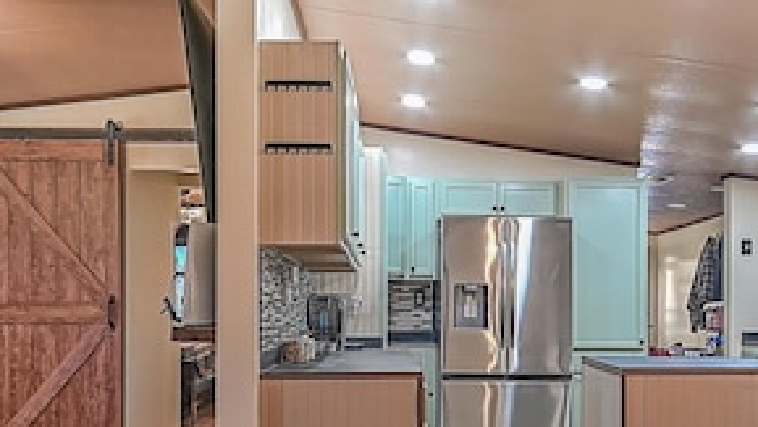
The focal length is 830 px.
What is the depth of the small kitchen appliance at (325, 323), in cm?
489.8
